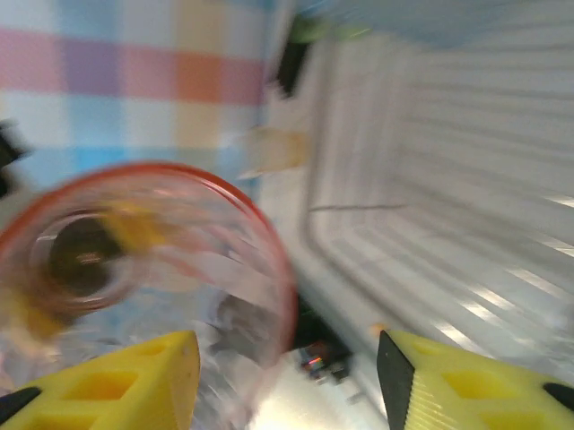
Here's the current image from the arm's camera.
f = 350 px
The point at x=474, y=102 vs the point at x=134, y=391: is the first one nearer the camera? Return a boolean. false
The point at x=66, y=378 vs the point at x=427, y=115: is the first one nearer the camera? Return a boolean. true
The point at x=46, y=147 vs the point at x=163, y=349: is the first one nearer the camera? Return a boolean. false
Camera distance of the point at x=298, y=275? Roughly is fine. 615 mm
